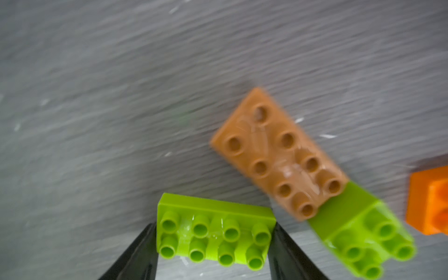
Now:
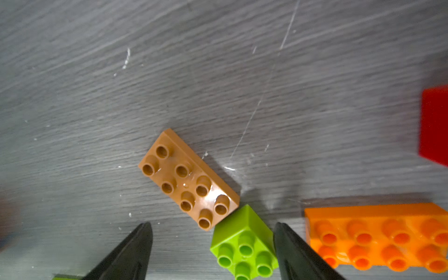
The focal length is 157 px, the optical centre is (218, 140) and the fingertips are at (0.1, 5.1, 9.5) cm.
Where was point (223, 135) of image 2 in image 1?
[325, 91]
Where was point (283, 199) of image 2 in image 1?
[387, 165]
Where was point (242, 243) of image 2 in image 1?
[374, 225]
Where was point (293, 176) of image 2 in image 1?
[403, 135]
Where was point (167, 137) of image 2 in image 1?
[261, 97]
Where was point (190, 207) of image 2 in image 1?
[290, 190]
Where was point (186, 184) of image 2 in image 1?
[287, 159]
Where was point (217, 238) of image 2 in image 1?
[330, 225]
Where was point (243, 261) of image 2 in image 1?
[368, 248]
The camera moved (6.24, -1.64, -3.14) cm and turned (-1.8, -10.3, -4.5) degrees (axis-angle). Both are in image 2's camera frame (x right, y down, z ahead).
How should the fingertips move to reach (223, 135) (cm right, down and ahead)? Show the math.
In image 1: (325, 91)
Lens distortion: small
Corrected for the turn = (325, 91) rotated by (1.8, 10.3, 4.5) degrees = (379, 88)
Parallax in x = 379 - 223 = 156 px
Pixels from centre = 379 - 218 = 161 px
Depth = (focal length * move right - pixels from centre * move ahead) / parallax = (157 * 6.24 - 161 * (-3.14)) / 156 = (979.68 - (-505.54)) / 156 = 1485.22 / 156 = 9.5 cm
Right of the camera = (x - centre x) * depth / focal length = (223 - 218) * 9.5 / 157 = 0.3 cm
Down from the camera = (y - centre y) * depth / focal length = (135 - 140) * 9.5 / 157 = -0.3 cm
From the fingertips = (right, down, depth) - fingertips = (0.3, -0.3, 9.5) - (0.1, 5.1, 9.5) = (0.2, -5.4, 0.0) cm
Between the fingers? no
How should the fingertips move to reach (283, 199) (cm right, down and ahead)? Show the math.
In image 1: (387, 165)
Lens distortion: small
Corrected for the turn = (387, 165) rotated by (1.8, 10.3, 4.5) degrees = (459, 184)
Parallax in x = 459 - 283 = 176 px
Pixels from centre = 459 - 218 = 241 px
Depth = (focal length * move right - pixels from centre * move ahead) / parallax = (157 * 6.24 - 241 * (-3.14)) / 176 = (979.68 - (-756.74)) / 176 = 1736.42 / 176 = 9.9 cm
Right of the camera: about 4.1 cm
Down from the camera: about 3.4 cm
From the fingertips = (right, down, depth) - fingertips = (4.1, 3.4, 9.9) - (0.1, 5.1, 9.5) = (4.0, -1.7, 0.4) cm
Between the fingers? maybe
